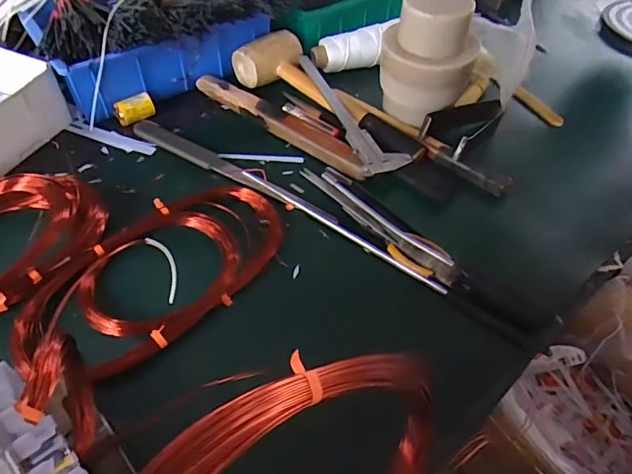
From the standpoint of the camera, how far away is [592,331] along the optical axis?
3.148 feet

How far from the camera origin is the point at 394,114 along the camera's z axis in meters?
0.598

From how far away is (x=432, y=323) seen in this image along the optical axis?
1.508 feet

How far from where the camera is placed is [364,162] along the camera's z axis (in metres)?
0.540

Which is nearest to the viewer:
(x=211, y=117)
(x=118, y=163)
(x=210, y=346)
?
(x=210, y=346)

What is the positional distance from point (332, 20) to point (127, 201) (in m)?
0.415

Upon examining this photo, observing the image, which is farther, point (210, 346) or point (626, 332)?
point (626, 332)

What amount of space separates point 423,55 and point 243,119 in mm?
239

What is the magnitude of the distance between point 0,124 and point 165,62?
21.2 centimetres

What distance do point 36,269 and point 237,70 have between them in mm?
370

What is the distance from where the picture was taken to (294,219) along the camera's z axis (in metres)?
0.516

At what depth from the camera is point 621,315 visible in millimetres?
898

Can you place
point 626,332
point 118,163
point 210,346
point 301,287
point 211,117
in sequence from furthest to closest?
point 626,332, point 211,117, point 118,163, point 301,287, point 210,346

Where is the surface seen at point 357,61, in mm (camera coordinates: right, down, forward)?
(60, -255, 693)

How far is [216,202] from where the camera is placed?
0.503 meters

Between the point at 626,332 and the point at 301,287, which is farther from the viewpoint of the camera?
the point at 626,332

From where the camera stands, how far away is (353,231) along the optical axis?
1.650ft

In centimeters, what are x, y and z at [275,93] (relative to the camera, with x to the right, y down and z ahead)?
(-5.5, -19.6, 65.2)

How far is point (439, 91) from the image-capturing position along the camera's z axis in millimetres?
561

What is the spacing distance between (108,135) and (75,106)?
62mm

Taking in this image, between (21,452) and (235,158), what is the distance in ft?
1.412

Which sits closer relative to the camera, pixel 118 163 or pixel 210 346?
pixel 210 346

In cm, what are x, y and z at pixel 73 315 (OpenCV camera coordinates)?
(-22.1, 7.2, 43.1)
